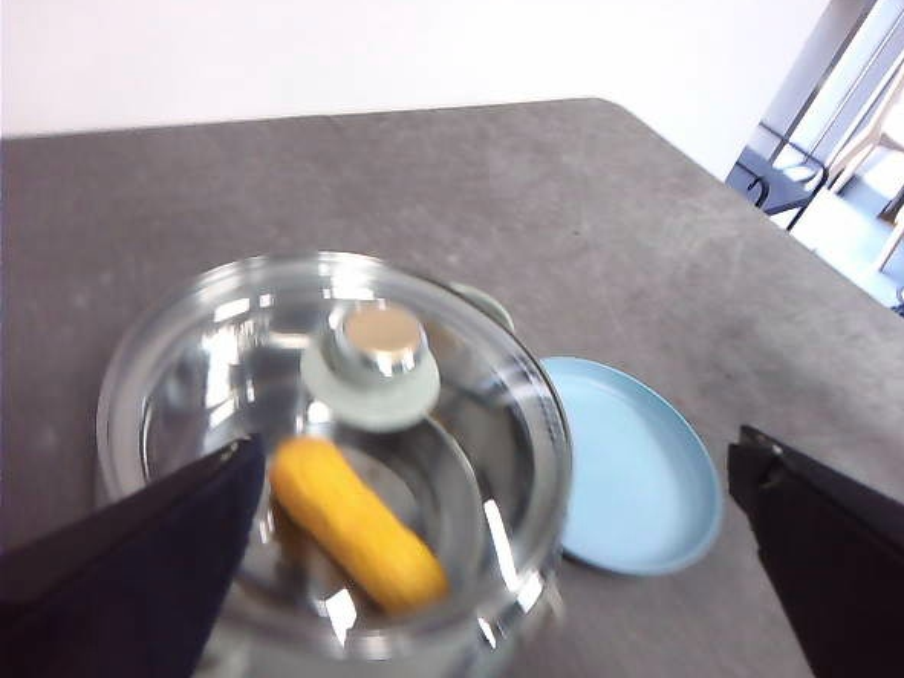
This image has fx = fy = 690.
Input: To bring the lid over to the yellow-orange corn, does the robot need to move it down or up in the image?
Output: down
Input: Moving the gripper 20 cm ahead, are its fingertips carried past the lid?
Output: no
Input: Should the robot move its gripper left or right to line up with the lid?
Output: left
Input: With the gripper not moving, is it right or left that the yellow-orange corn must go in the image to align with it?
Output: right
